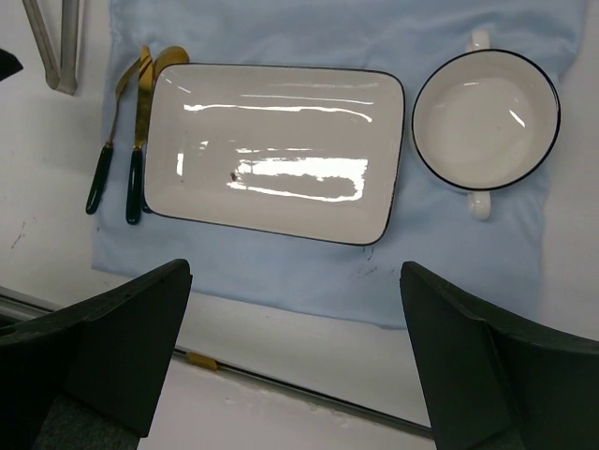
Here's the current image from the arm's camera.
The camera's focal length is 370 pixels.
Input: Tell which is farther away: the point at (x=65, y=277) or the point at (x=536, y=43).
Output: The point at (x=65, y=277).
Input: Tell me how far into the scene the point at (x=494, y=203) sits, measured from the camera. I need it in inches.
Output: 12.4 inches.
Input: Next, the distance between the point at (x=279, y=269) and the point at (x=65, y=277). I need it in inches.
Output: 10.9 inches.
